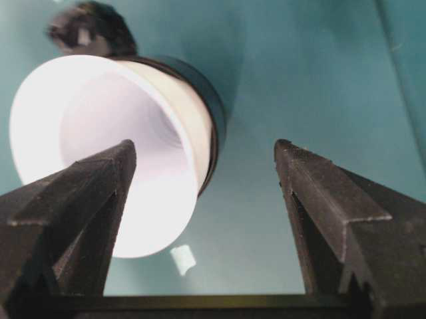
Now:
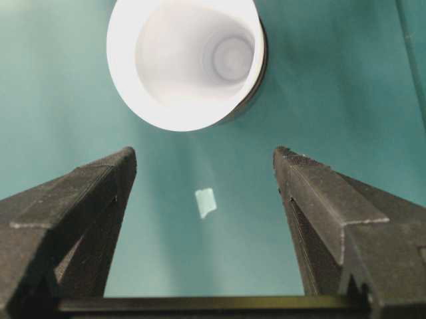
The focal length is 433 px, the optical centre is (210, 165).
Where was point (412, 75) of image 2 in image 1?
[403, 95]
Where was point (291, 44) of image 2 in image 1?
[254, 75]
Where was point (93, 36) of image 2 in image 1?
hidden
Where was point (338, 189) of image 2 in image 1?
on the gripper
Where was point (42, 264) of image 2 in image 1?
on the gripper
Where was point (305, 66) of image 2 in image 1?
[274, 98]
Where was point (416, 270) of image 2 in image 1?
on the gripper
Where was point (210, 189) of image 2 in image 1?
[187, 246]
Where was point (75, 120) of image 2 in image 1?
hidden
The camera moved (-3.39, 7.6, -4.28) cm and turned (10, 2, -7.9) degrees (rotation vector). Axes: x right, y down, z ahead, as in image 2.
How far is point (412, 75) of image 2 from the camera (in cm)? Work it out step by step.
In image 1: (403, 95)
Lens distortion: small
With the camera's turn undone = (403, 95) rotated by (-10, -2, 7.9) degrees = (386, 197)
Shift in y = 197 − 75 = 122 px
Pixels from centre = 197 − 165 = 32 px
Depth = (focal length × move down − pixels from centre × move ahead) ÷ shift = (433 × 7.6 − 32 × (-4.28)) ÷ 122 = (3290.8 − (-136.96)) ÷ 122 = 3427.76 ÷ 122 = 28.1 cm
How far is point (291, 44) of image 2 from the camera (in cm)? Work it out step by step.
In image 1: (254, 75)
Lens distortion: small
With the camera's turn undone = (254, 75) rotated by (-10, -2, 7.9) degrees = (245, 157)
Shift in y = 157 − 44 = 113 px
Pixels from centre = 157 − 165 = -8 px
Depth = (focal length × move down − pixels from centre × move ahead) ÷ shift = (433 × 7.6 − (-8) × (-4.28)) ÷ 113 = (3290.8 − 34.24) ÷ 113 = 3256.56 ÷ 113 = 28.8 cm
